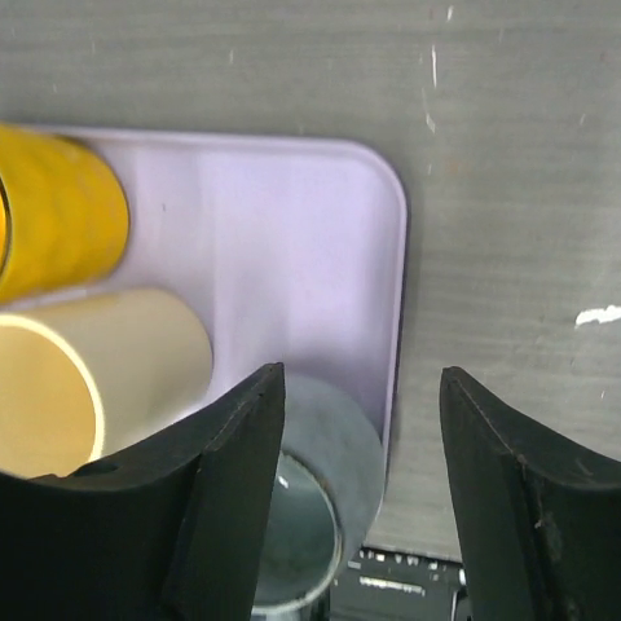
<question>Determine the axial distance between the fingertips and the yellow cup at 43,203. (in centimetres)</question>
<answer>About 9.7 centimetres</answer>
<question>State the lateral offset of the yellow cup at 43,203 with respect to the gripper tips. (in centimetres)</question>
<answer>14.0 centimetres left</answer>
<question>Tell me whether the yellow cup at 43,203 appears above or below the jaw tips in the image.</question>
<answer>Above</answer>
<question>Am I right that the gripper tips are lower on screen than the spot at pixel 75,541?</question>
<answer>No</answer>
